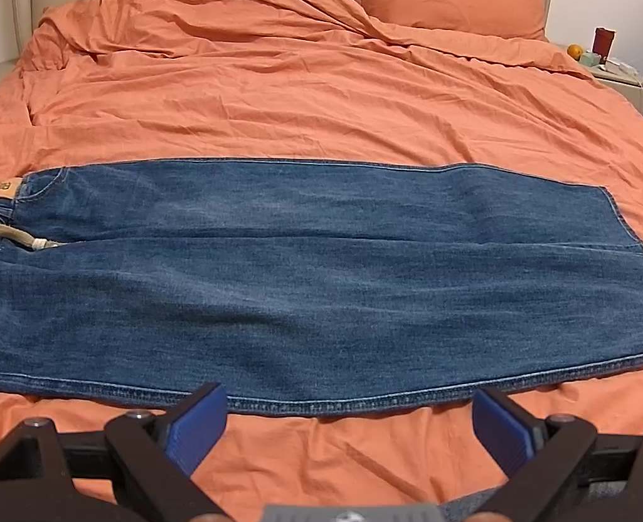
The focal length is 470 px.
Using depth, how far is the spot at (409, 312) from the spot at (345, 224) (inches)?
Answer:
Roughly 6.8 in in a straight line.
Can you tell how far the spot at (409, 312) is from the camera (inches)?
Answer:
The spot at (409, 312) sits about 16.8 in away.
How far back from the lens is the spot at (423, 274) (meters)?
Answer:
Estimated at 0.484 m.
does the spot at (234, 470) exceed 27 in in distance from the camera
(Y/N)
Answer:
N.
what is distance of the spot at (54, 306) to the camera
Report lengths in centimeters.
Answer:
Approximately 40.7 cm.
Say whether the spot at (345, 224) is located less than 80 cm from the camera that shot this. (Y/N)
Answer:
Y.
